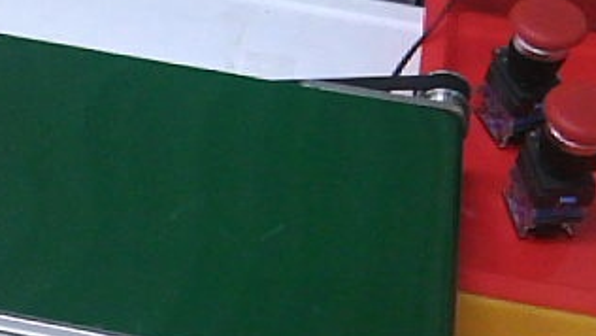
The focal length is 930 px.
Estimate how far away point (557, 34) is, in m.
0.453
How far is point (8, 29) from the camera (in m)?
0.547
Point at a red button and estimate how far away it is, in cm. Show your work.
Position in the image: (547, 23)
Edges: (513, 23), (585, 23)
Size in pixels = 585 - 513 = 72 px
Real size ≈ 3.4 cm
Distance from the camera = focal length · real size / size in pixels = 930 · 3.4 / 72 = 43.9 cm
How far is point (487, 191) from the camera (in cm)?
48.8
